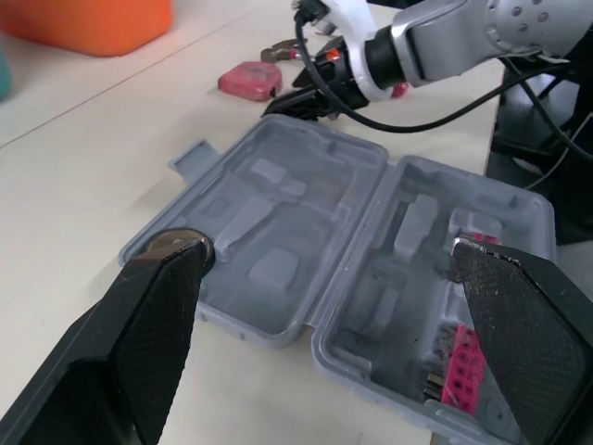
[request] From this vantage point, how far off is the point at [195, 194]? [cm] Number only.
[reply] 26.7
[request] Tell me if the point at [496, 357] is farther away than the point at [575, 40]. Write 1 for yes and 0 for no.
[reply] 0
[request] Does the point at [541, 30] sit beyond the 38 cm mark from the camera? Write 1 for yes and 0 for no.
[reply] 0
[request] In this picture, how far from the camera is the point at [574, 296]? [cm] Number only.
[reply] 6.5
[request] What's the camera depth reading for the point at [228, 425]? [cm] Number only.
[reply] 17.3
